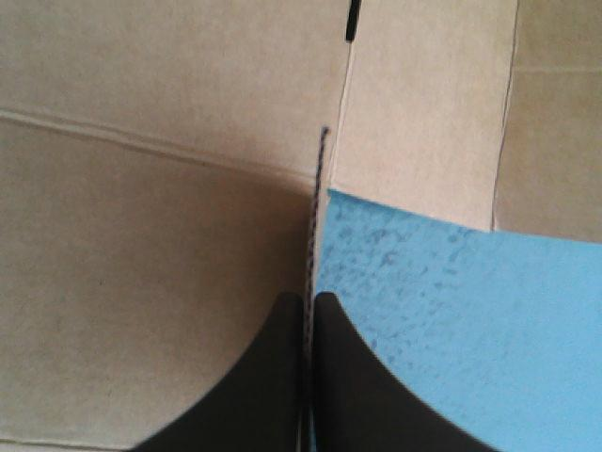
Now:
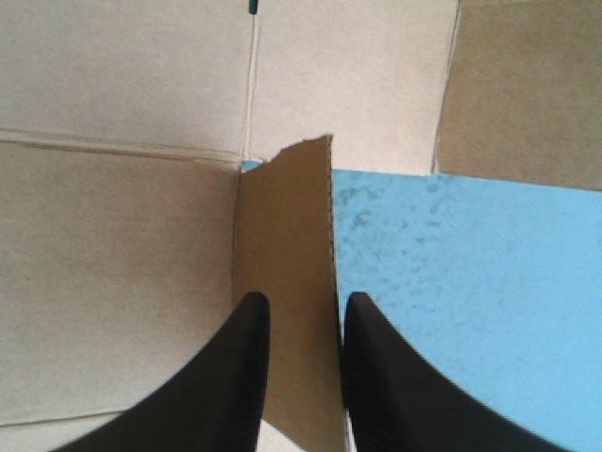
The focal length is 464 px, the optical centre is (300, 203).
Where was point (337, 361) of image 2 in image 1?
moved
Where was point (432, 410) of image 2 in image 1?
on the gripper
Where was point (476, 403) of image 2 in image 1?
on the gripper
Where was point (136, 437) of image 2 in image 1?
on the gripper
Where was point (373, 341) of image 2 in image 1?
on the gripper
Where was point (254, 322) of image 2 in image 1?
on the gripper
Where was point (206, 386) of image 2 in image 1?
on the gripper
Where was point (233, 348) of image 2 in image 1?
on the gripper
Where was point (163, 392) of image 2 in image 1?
on the gripper
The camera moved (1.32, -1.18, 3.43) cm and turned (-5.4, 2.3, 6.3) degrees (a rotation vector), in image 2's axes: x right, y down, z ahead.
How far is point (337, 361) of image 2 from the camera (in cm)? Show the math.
Match in image 1: it moved, so can't triangulate
Depth ~ 11.1 cm
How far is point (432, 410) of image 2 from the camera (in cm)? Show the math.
Match in image 1: it moves with the camera, so can't triangulate
Depth ~ 7.0 cm
